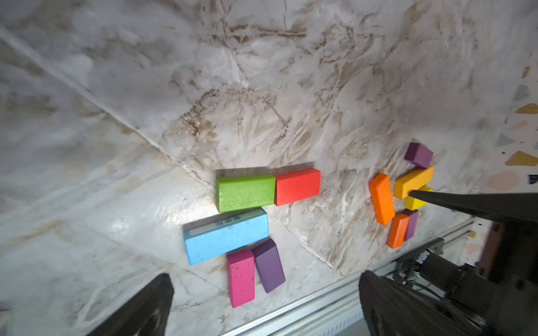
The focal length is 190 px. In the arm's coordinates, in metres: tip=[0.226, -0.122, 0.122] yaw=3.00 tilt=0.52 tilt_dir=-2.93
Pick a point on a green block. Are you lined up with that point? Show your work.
Green block: pixel (243, 191)
Where the gripper would land: (214, 201)
Gap right in the picture ≈ 0.027 m
Gap up in the picture ≈ 0.006 m
Picture right, in the arm's axes = (cos(yaw), sin(yaw)) = (cos(3.00), sin(3.00)) = (-0.990, 0.141)
Picture up, in the arm's axes = (-sin(yaw), cos(yaw)) = (-0.141, -0.990)
Move = gap right × picture right + gap up × picture up = 0.027 × (-0.990, 0.141) + 0.006 × (-0.141, -0.990) = (-0.028, -0.002) m
Target = tip + move = (0.226, -0.122) + (-0.028, -0.002) = (0.198, -0.124) m
Distance to move = √((-0.028)² + (-0.002)²) = 0.028 m
Lined up (within 0.02 m)? 0.028 ≥ 0.02, so no
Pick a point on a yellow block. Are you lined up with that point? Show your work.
Yellow block: pixel (417, 179)
Where the gripper would land: (214, 201)
Gap right in the picture ≈ 0.350 m
Gap up in the picture ≈ -0.028 m (as if seen from straight overhead; perspective puts the point's pixel above the landing spot)
Picture right, in the arm's axes = (cos(yaw), sin(yaw)) = (cos(3.00), sin(3.00)) = (-0.990, 0.141)
Picture up, in the arm's axes = (-sin(yaw), cos(yaw)) = (-0.141, -0.990)
Move = gap right × picture right + gap up × picture up = 0.350 × (-0.990, 0.141) + (-0.028) × (-0.141, -0.990) = (-0.343, 0.077) m
Target = tip + move = (0.226, -0.122) + (-0.343, 0.077) = (-0.117, -0.045) m
Distance to move = √((-0.343)² + 0.077²) = 0.352 m
Lined up (within 0.02 m)? 0.352 ≥ 0.02, so no
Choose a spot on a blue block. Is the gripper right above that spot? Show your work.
Blue block: pixel (210, 240)
Where the gripper would land: (214, 201)
Gap right in the picture ≈ -0.008 m
Gap up in the picture ≈ -0.035 m
Picture right, in the arm's axes = (cos(yaw), sin(yaw)) = (cos(3.00), sin(3.00)) = (-0.990, 0.141)
Picture up, in the arm's axes = (-sin(yaw), cos(yaw)) = (-0.141, -0.990)
Move = gap right × picture right + gap up × picture up = -0.008 × (-0.990, 0.141) + (-0.035) × (-0.141, -0.990) = (0.013, 0.034) m
Target = tip + move = (0.226, -0.122) + (0.013, 0.034) = (0.239, -0.088) m
Distance to move = √(0.013² + 0.034²) = 0.036 m
Lined up (within 0.02 m)? 0.036 ≥ 0.02, so no
